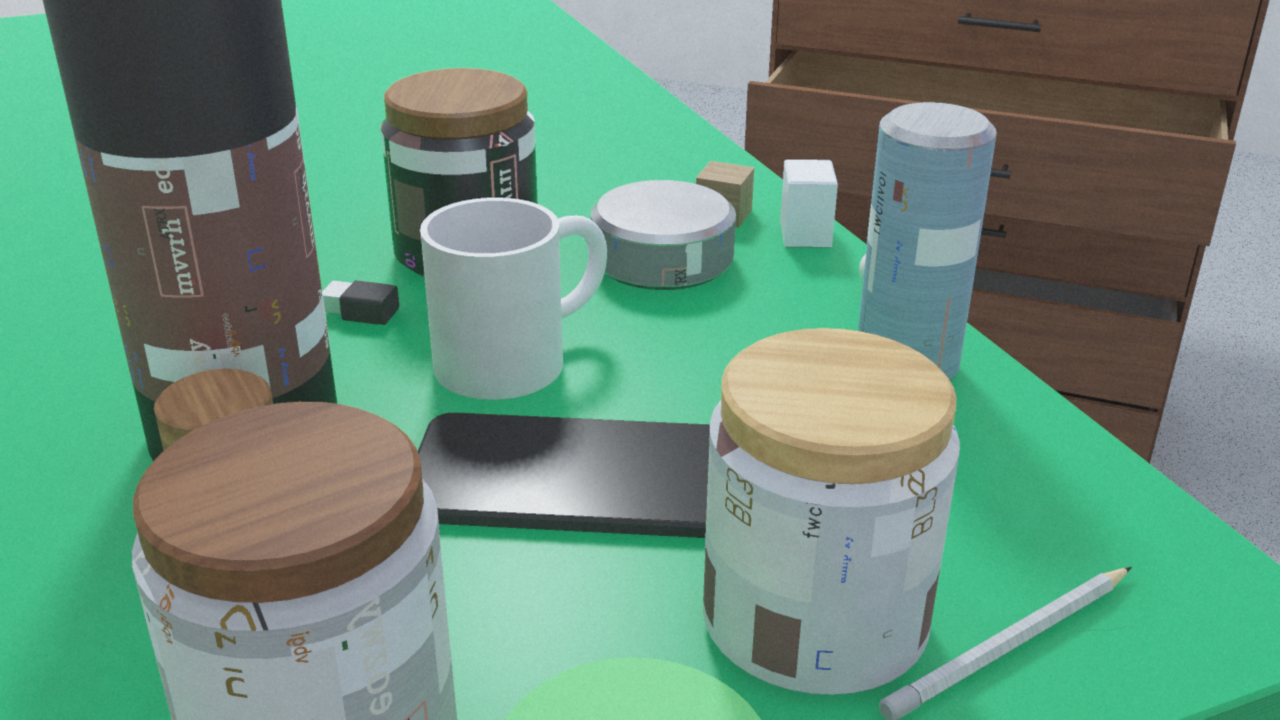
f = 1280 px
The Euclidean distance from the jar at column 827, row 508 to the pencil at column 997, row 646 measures 111 millimetres.
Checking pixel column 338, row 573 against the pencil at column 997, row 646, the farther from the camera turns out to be the pencil at column 997, row 646.
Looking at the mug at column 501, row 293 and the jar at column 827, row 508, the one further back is the mug.
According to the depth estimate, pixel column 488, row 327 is 610 millimetres from the camera.
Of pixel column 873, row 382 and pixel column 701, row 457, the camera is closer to pixel column 873, row 382.
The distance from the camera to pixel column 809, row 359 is 452 millimetres.
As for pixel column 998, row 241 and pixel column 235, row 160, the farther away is pixel column 998, row 241.
